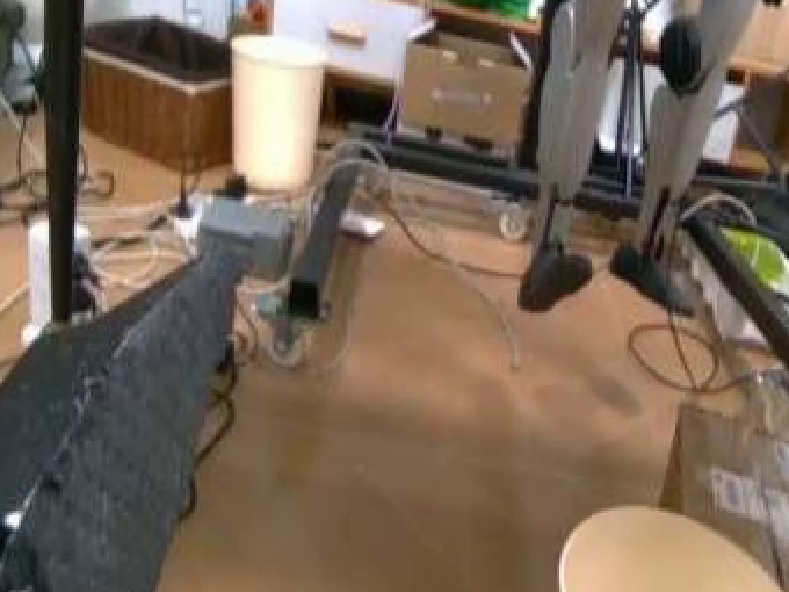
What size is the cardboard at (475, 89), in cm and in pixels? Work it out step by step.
True size ≈ 34.4 cm
Edges: (404, 73), (524, 101)
Size in the image = √((524 − 404)² + (101 − 73)²) = 123 px
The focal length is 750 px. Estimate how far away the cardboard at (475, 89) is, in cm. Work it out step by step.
Depth = focal length × true size / size in the image = 750 × 34.4 / 123 = 209.8 cm
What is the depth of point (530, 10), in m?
2.332
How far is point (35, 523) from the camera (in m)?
0.072
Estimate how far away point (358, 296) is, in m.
1.619
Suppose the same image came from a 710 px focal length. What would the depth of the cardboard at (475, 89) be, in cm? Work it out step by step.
Depth = focal length × true size / size in the image = 710 × 34.4 / 123 = 198.6 cm
